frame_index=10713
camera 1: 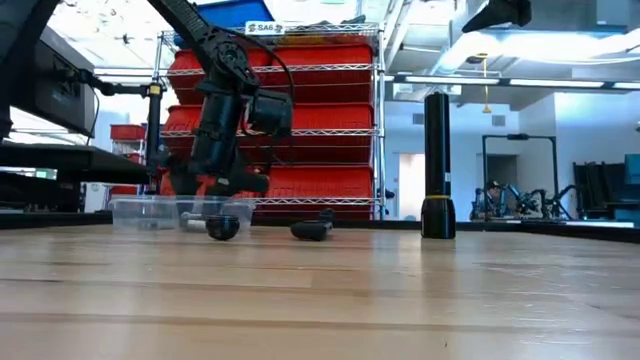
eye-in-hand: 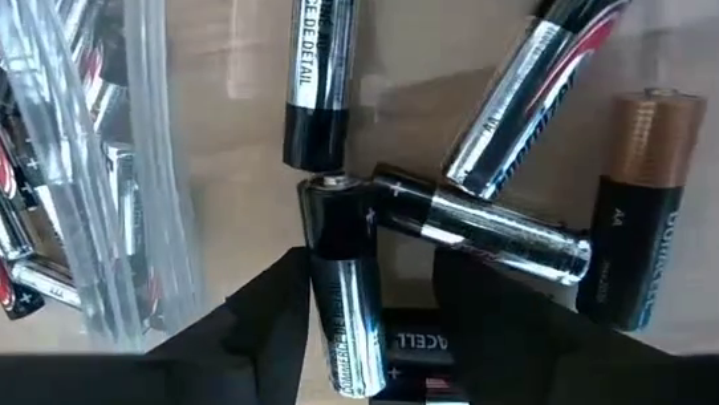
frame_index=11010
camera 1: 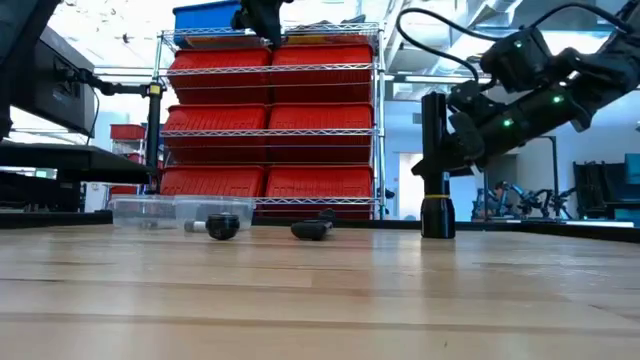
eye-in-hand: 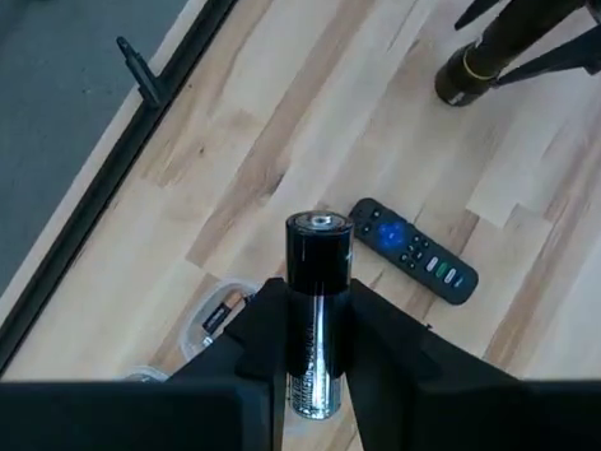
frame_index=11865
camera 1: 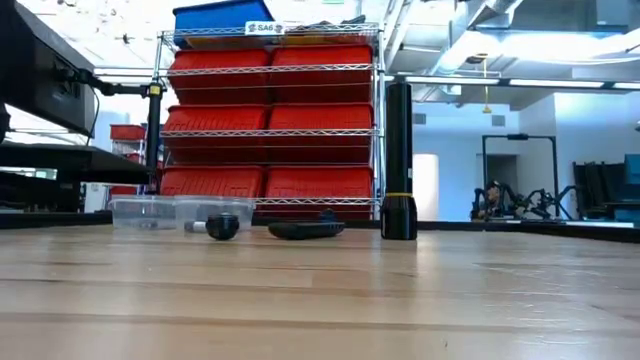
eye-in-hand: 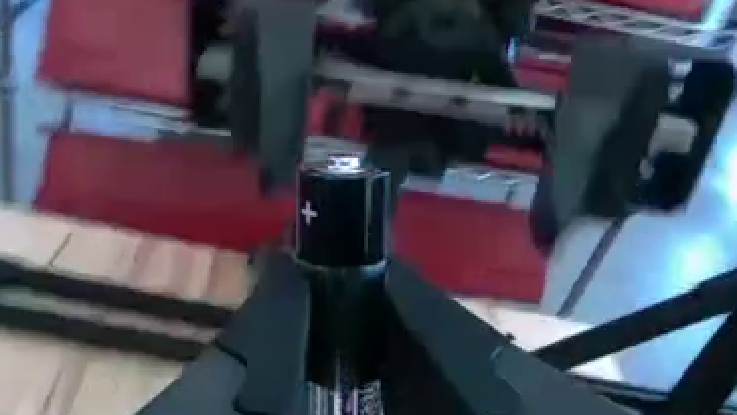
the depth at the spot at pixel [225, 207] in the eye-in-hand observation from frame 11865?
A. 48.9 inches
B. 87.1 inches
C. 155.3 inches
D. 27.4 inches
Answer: A. 48.9 inches
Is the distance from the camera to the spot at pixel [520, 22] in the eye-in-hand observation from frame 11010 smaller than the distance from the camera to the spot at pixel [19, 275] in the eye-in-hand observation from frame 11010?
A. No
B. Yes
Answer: B. Yes
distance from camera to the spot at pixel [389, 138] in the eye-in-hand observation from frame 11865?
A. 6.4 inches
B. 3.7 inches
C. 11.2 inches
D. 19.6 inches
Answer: C. 11.2 inches
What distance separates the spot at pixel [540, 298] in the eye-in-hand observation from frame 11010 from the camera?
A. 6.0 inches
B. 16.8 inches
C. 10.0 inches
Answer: B. 16.8 inches
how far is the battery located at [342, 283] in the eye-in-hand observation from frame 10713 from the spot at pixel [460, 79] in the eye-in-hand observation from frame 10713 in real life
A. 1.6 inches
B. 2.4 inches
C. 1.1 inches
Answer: B. 2.4 inches
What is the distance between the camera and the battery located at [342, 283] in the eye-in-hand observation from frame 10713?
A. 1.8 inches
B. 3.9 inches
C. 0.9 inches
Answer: B. 3.9 inches
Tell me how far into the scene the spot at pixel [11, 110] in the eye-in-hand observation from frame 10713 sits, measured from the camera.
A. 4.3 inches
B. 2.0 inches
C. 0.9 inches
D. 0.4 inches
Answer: A. 4.3 inches
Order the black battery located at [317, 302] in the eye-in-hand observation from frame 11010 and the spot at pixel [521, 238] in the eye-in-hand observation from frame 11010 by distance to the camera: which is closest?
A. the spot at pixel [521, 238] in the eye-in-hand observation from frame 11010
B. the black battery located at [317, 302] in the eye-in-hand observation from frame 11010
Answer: B. the black battery located at [317, 302] in the eye-in-hand observation from frame 11010
